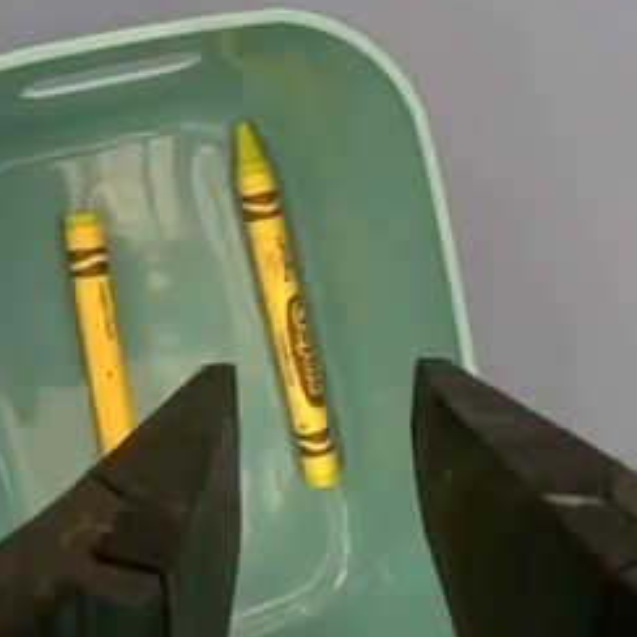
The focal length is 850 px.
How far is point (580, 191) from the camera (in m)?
0.234
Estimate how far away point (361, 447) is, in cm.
20.7
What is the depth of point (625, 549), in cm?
6.2
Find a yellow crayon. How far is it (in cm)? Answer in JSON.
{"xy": [257, 184], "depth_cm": 19.8}
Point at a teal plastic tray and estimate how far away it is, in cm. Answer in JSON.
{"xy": [82, 124], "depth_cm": 19.0}
